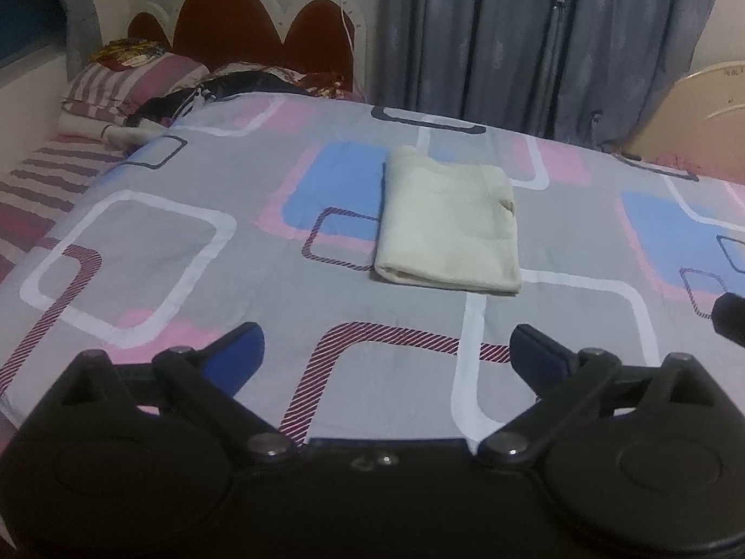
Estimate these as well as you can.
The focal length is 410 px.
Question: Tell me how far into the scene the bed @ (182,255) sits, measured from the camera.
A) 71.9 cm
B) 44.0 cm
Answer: B

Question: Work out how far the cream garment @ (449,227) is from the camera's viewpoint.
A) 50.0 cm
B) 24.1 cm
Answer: A

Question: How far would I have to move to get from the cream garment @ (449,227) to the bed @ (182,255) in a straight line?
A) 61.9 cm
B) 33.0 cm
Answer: B

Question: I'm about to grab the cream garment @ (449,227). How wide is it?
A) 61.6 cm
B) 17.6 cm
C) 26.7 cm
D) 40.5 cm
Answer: B

